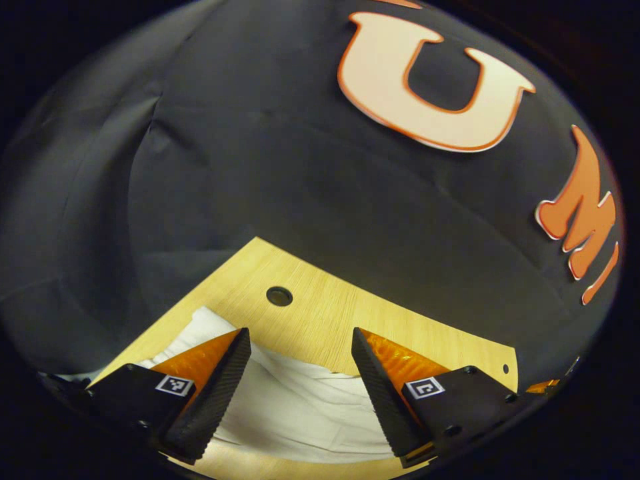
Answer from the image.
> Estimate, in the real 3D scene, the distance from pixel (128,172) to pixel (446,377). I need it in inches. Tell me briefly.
About 21.6 inches apart.
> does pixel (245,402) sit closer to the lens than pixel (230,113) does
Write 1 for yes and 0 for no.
1
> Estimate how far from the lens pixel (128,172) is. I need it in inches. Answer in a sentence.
The camera is 11.1 inches from pixel (128,172).
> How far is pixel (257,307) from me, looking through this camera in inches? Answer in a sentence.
It's roughly 13.2 inches from the lens.
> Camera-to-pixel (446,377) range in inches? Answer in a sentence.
I'd say 2.6 inches.
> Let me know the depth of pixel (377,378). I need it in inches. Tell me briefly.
Roughly 3.4 inches from the viewpoint.
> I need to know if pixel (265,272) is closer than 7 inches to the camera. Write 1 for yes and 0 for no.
0
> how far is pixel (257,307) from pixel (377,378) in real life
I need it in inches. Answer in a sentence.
They're about 11.4 inches apart.
